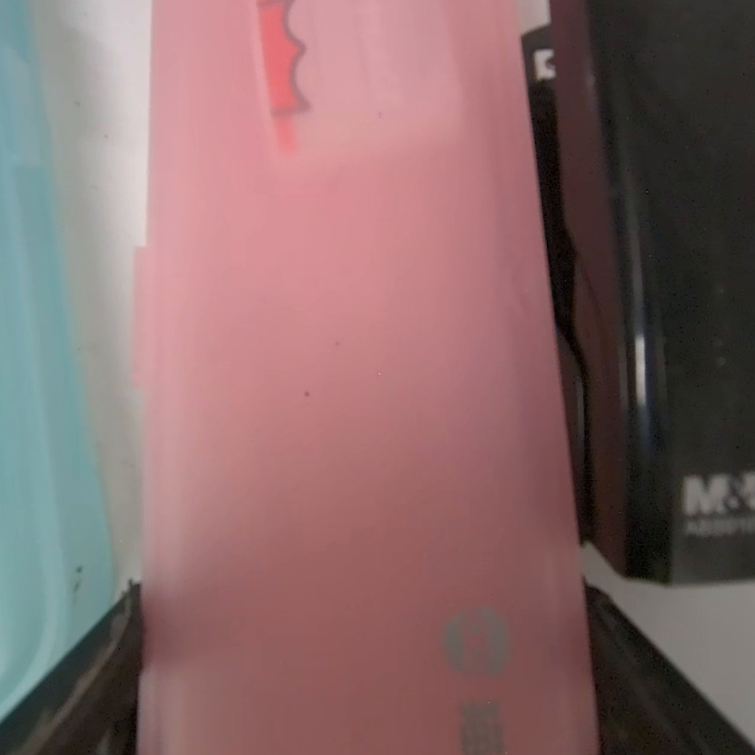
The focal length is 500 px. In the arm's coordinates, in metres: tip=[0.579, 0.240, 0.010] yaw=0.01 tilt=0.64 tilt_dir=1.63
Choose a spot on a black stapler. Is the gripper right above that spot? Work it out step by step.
Black stapler: at (695, 272)
Going straight down, the gripper lands at: (377, 618)
Offset right in the picture ≈ 0.041 m
Offset up in the picture ≈ 0.052 m
Picture right, in the arm's axes = (cos(yaw), sin(yaw)) = (cos(0.01), sin(0.01)) = (1.000, 0.010)
Picture up, in the arm's axes = (-sin(yaw), cos(yaw)) = (-0.010, 1.000)
Move = offset right · picture right + offset up · picture up = 0.041 · (1.000, 0.010) + 0.052 · (-0.010, 1.000) = (0.040, 0.052) m
Target = tip + move = (0.579, 0.240) + (0.040, 0.052) = (0.619, 0.292) m
Distance to move = √(0.040² + 0.052²) = 0.066 m
Lined up (within 0.02 m)? 0.066 ≥ 0.02, so no
